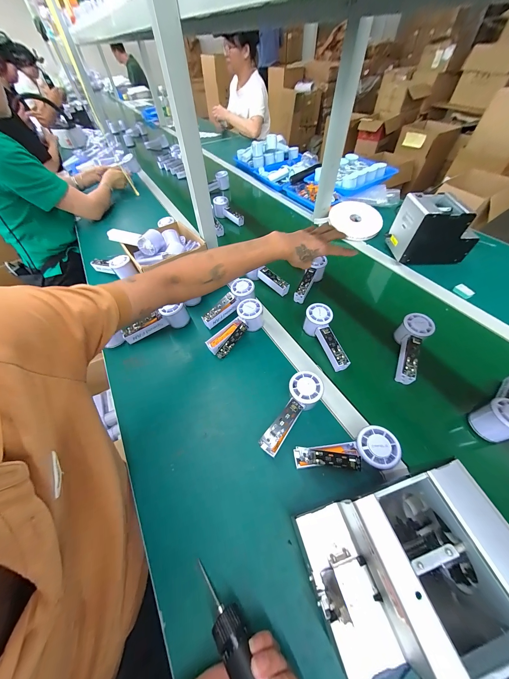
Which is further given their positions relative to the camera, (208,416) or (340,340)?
(340,340)

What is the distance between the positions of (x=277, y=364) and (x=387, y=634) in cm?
35.5

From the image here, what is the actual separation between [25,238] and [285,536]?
1252 mm

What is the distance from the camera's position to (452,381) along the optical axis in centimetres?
43.6

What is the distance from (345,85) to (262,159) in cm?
73.6

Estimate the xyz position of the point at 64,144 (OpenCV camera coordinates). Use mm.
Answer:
(-1497, -1536, 1749)

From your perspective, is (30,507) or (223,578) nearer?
(30,507)

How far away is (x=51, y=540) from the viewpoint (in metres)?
0.187

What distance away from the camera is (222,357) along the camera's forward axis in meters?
0.485

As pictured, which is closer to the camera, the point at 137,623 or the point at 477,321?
the point at 137,623

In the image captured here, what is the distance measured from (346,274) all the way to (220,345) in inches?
19.75

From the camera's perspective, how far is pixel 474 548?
0.653 ft

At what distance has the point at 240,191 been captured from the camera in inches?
52.81

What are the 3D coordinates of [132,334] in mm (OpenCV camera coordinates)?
(-276, -12, 502)

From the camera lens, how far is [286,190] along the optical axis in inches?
38.35

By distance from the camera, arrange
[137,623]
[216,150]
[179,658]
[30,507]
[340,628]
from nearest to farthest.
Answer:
[30,507] → [340,628] → [179,658] → [137,623] → [216,150]

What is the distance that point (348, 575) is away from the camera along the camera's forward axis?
0.723 feet

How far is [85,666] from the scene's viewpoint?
0.893 feet

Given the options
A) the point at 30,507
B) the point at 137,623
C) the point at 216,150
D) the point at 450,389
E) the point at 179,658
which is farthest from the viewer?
the point at 216,150

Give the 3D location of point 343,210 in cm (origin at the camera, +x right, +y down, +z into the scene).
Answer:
(32.6, -47.2, 81.4)

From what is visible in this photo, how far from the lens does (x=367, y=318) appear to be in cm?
54.6

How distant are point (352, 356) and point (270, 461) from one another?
298 millimetres

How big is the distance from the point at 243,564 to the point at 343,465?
194mm
